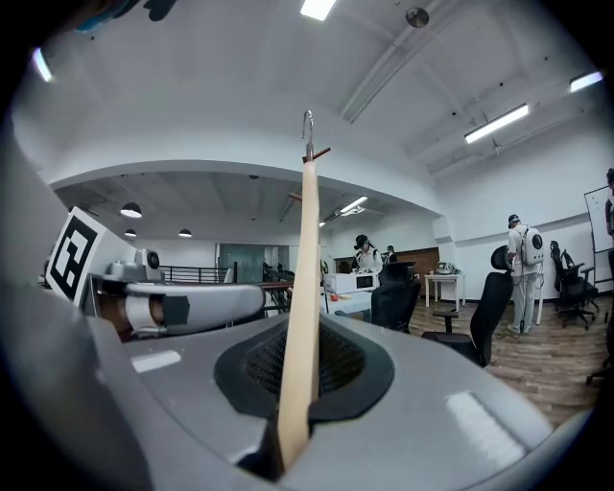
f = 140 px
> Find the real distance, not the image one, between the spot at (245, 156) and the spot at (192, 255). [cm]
Straight line: 642.4 cm.
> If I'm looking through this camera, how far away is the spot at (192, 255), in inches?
213.3 in or so.
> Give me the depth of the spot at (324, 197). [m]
Around 4.723 m.
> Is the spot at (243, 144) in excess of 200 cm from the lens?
No
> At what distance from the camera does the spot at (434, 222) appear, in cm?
I'd estimate 291.4 cm.
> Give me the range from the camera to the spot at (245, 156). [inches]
The depth is 49.6 in.
